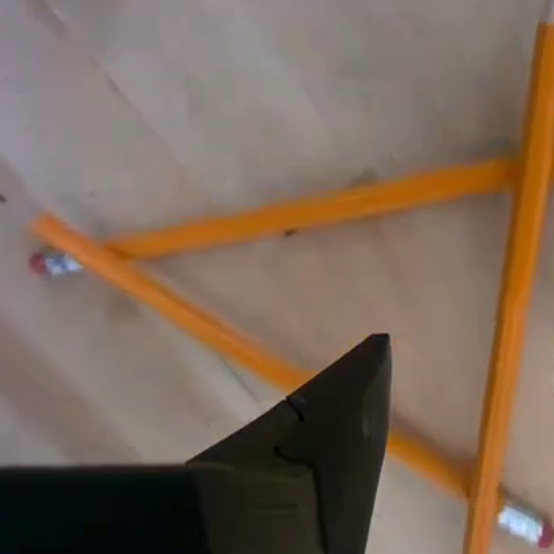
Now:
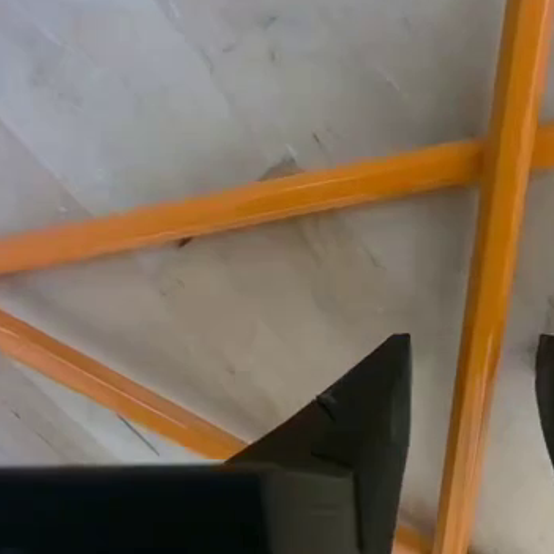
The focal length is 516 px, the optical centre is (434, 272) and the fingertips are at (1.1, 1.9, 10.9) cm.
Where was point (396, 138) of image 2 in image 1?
[449, 155]
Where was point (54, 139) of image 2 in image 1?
[199, 154]
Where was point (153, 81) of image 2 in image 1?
[272, 111]
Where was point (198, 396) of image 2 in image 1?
[291, 349]
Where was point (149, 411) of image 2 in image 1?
[254, 356]
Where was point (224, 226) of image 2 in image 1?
[320, 222]
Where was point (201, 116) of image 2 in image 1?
[306, 138]
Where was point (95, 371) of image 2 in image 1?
[221, 329]
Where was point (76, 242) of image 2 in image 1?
[212, 232]
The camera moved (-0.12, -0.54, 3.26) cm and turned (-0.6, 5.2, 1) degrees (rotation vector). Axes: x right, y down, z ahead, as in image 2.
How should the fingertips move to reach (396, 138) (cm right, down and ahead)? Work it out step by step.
Same point in image 1: (449, 155)
Lens distortion: small, but the point shifts too little to triangulate reliably
Estimated depth ~ 9.6 cm
Right of the camera = (x - centre x) * depth / focal length = (396 - 434) * 9.6 / 516 = -0.7 cm
Down from the camera = (y - centre y) * depth / focal length = (138 - 272) * 9.6 / 516 = -2.5 cm
From the fingertips = (right, down, depth) - fingertips = (-0.7, -2.5, 9.6) - (1.1, 1.9, 10.9) = (-1.8, -4.4, -1.3) cm
Between the fingers? no
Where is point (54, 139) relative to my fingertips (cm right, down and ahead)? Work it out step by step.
Same point in image 1: (199, 154)
Lens distortion: small
Without the rotation = (199, 154) rotated by (0.6, -5.2, -1) degrees = (137, 147)
Shift in x = 137 - 54 = 83 px
Pixels from centre = 137 - 434 = -297 px
Depth = (focal length * move right - pixels from centre * move ahead) / shift = (516 * (-0.12) - (-297) * 3.26) / 83 = (-61.92 - (-968.22)) / 83 = 906.3 / 83 = 10.9 cm
Right of the camera ~ -8.2 cm
Down from the camera ~ -2.9 cm
From the fingertips = (right, down, depth) - fingertips = (-8.2, -2.9, 10.9) - (1.1, 1.9, 10.9) = (-9.3, -4.8, 0.0) cm
Between the fingers? no
